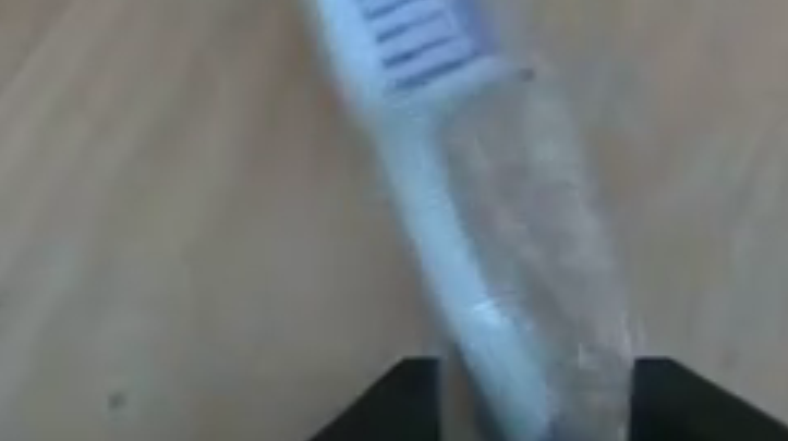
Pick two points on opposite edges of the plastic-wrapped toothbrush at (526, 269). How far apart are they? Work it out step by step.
Physical span ≈ 1.9 cm
Endpoints: (438, 309), (602, 236)
Span in pixels = sqrt((602 - 438)^2 + (309 - 236)^2) = 180 px
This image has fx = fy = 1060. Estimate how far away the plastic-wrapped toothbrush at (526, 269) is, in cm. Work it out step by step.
Distance from the camera = focal length * physical span / span in pixels = 1060 * 1.9 / 180 = 11.2 cm
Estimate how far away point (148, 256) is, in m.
0.10
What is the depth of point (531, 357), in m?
0.10
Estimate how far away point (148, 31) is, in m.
0.11
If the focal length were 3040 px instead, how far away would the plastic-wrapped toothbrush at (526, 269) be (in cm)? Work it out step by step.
Distance from the camera = focal length * physical span / span in pixels = 3040 * 1.9 / 180 = 32.1 cm
